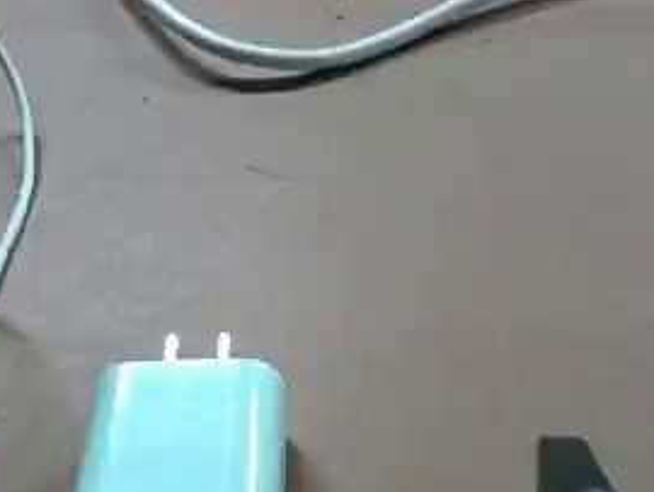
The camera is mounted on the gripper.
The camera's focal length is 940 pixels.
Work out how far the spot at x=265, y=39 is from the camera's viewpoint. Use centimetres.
34.0 cm
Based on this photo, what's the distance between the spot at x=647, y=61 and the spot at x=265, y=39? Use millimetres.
136 mm
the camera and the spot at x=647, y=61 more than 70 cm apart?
no
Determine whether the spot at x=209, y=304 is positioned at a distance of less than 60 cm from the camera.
yes
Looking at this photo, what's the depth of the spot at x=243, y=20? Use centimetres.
35.0 cm
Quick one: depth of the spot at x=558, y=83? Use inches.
12.4 in
